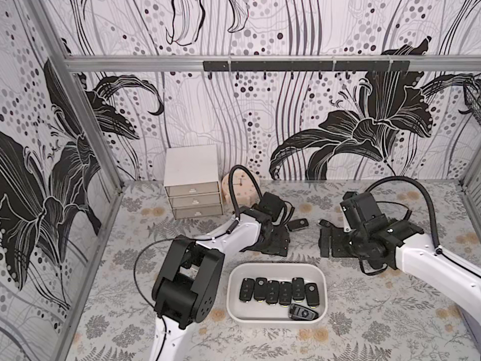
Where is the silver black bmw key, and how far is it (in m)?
(296, 310), 0.926 m
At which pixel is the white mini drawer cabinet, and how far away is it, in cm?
(190, 172), 105.3 cm
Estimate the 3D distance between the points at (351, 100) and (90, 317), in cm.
91.5
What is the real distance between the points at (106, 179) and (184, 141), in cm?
30.2
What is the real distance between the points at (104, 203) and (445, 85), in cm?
109.6
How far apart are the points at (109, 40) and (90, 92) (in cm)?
17.3
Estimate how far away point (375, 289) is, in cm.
98.5
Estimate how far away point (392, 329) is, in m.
0.910
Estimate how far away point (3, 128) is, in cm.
74.7
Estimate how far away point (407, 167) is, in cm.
124.0
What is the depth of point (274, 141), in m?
1.157
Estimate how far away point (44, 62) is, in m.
0.883
